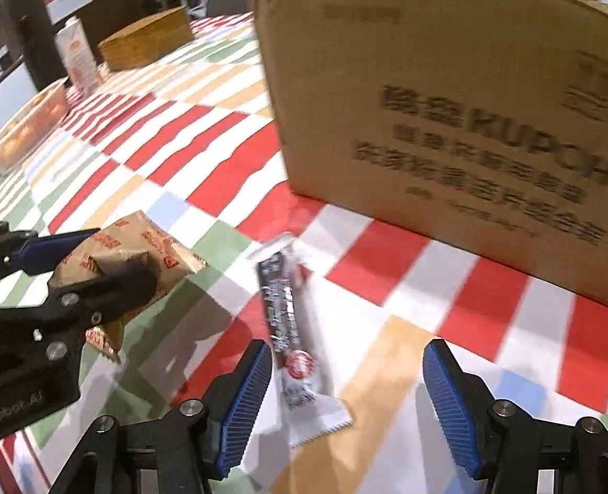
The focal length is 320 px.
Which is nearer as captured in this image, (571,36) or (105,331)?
(571,36)

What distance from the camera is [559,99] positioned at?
0.252 feet

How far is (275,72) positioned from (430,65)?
77 mm

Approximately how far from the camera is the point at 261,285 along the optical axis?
169mm

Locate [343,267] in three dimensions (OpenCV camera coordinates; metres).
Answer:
(0.023, 0.012, 0.182)

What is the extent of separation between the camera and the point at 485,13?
0.072 metres

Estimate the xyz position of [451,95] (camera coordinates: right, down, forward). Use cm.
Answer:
(5.5, -6.0, 10.5)

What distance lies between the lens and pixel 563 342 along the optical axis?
0.127 meters

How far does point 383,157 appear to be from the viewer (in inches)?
5.95

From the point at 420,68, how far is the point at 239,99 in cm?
27.7

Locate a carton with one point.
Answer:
(77,52)

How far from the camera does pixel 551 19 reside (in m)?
0.058

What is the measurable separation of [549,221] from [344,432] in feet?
0.457

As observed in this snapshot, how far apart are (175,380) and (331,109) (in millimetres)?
163

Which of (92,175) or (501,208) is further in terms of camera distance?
(92,175)

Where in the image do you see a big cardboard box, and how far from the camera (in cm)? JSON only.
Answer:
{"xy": [473, 124], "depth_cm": 10.8}

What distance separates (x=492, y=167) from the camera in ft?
0.387

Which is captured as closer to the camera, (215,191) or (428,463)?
(428,463)

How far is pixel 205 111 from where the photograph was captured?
33.3 centimetres
